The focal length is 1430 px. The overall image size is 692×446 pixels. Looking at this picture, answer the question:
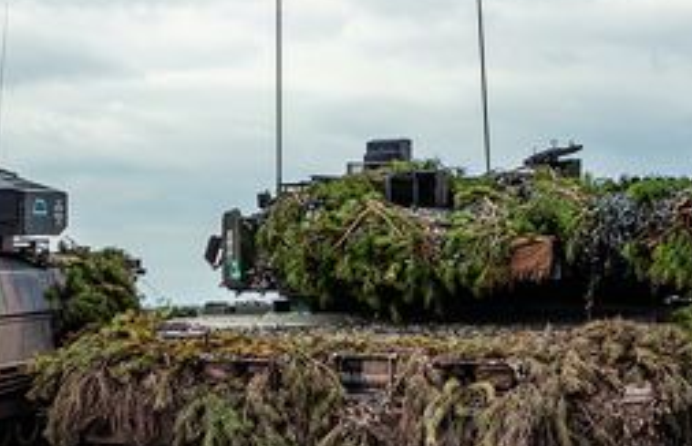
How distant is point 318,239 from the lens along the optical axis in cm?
994

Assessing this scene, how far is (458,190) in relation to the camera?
10.5 metres

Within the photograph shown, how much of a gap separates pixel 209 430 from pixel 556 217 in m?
2.70

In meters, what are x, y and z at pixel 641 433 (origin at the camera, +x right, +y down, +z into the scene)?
(1.53, 1.10, 7.64)

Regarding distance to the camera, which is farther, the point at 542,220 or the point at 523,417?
the point at 542,220

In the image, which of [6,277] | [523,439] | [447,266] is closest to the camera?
[523,439]

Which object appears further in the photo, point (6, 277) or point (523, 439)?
point (6, 277)

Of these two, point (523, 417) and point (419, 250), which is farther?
point (419, 250)

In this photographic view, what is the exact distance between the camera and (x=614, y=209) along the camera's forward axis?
9118 millimetres

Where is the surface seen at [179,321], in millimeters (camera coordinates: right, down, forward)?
(-1179, 698, 10062)

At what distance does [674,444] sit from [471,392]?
111 cm

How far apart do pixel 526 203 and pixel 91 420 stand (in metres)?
3.21

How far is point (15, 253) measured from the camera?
15.4 m

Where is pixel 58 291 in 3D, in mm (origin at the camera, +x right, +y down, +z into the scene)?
(-3189, 761, 15699)

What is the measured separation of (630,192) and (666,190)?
23 centimetres

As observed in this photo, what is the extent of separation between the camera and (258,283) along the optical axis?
37.7ft

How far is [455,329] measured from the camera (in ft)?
30.9

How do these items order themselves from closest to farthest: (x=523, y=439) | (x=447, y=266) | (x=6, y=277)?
(x=523, y=439)
(x=447, y=266)
(x=6, y=277)

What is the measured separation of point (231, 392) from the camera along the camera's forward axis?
27.5 feet

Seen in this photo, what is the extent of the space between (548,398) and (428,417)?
2.15 ft

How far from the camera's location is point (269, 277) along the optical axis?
1140 cm

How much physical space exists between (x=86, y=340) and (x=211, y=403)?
46.8 inches

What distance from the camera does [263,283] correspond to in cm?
1148
